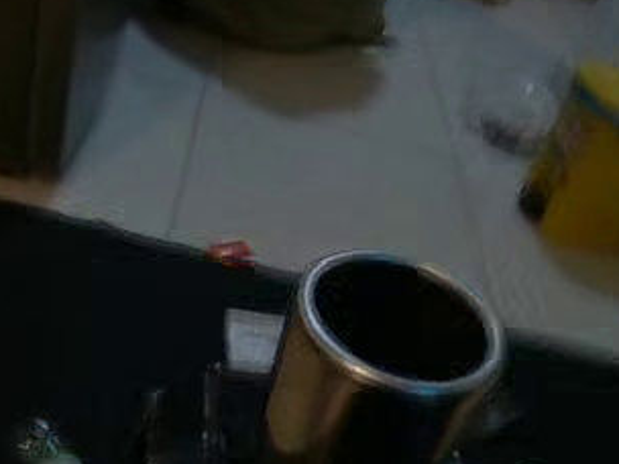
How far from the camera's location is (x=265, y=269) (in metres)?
1.05

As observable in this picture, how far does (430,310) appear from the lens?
0.08 metres

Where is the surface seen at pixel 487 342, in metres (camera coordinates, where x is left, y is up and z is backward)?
(-0.015, -0.009, -0.071)

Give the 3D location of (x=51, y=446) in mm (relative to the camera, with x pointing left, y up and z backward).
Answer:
(226, -189, -693)

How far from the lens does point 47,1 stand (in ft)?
3.02

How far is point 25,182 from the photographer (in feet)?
3.44

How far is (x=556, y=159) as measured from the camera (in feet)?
4.45

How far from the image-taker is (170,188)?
3.731ft

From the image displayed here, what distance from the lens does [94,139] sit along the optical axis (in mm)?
1177

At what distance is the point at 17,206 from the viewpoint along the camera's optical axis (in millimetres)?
999

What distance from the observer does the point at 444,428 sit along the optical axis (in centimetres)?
6.8
